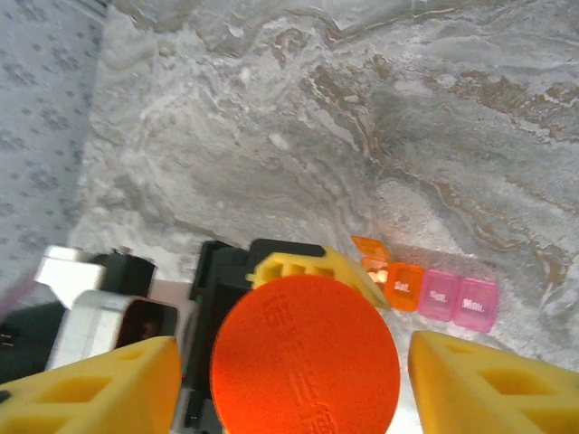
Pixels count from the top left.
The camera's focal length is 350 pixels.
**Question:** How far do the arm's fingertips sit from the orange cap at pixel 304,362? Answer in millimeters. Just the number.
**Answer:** 4

